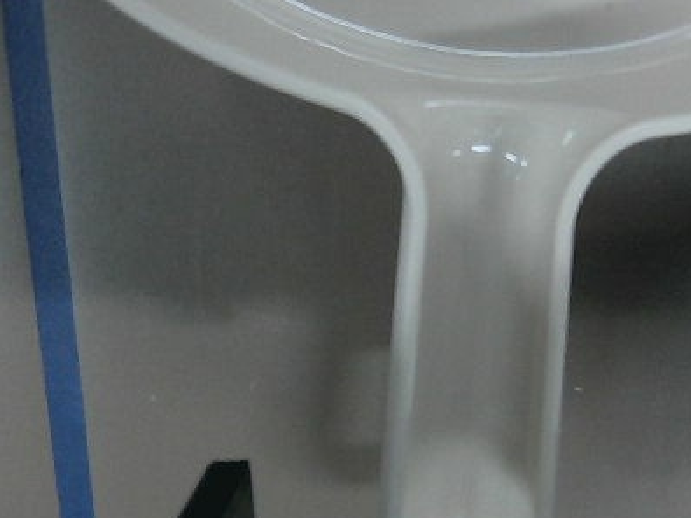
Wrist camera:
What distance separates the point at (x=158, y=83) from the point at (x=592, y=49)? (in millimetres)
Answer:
107
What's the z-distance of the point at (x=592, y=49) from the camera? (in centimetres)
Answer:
19.4
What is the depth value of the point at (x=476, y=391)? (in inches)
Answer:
6.4
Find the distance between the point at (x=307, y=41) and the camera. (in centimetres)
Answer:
19.0
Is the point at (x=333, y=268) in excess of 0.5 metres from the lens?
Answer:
No
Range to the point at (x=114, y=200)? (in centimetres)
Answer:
21.7
